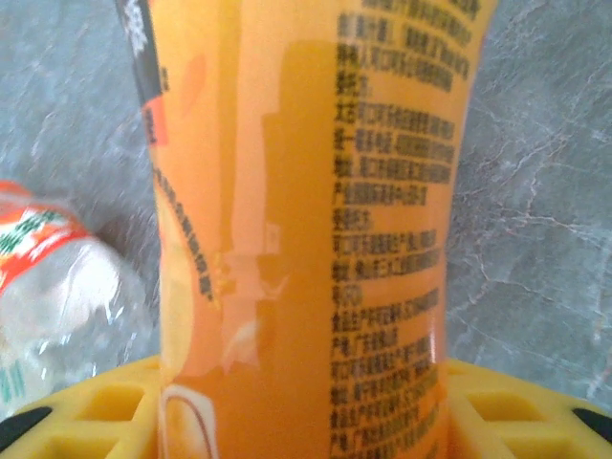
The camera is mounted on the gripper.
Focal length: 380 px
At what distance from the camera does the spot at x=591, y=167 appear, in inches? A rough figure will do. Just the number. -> 5
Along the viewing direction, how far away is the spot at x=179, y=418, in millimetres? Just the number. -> 54
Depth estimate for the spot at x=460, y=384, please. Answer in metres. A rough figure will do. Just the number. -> 0.07
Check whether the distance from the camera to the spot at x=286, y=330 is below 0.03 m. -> no
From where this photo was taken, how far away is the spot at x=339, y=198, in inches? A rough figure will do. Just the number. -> 2
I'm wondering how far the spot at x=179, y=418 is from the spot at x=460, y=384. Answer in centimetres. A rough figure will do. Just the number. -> 5
